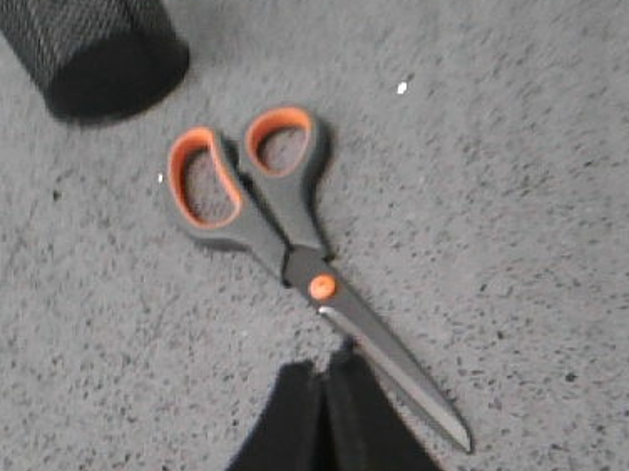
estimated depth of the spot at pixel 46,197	40 centimetres
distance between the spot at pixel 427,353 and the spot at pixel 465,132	11 centimetres
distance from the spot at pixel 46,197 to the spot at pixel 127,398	14 centimetres
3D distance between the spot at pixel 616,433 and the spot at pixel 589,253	7 centimetres
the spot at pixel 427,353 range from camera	28 centimetres
